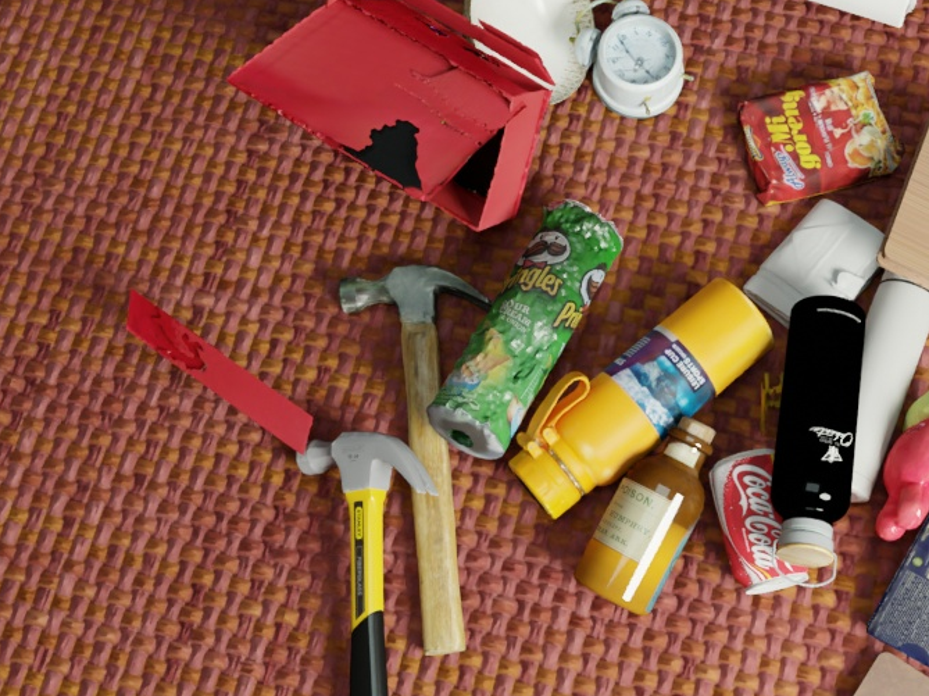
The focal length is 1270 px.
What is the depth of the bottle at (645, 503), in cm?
100.6
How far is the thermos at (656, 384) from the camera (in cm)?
103.9
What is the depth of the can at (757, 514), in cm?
101.1
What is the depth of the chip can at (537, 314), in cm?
104.4
